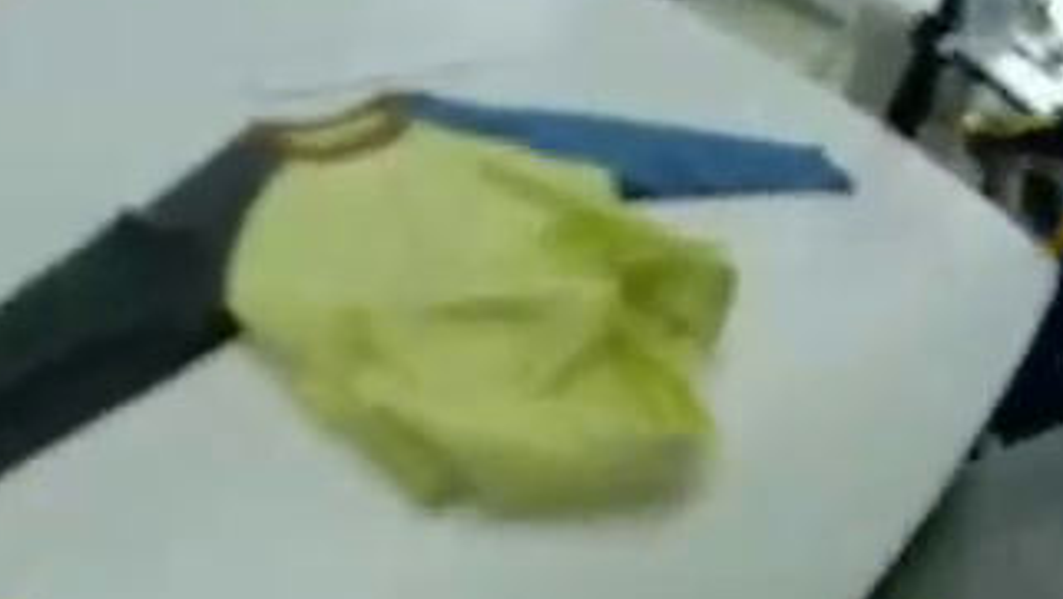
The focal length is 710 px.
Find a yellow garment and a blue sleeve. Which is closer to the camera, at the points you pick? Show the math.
Yellow garment: at (458, 296), depth ≈ 42.4 cm
Blue sleeve: at (657, 157), depth ≈ 59.2 cm
Depths: 42.4 < 59.2
Answer: yellow garment
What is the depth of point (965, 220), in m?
0.643
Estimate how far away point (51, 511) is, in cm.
28.7
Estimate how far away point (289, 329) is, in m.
0.379
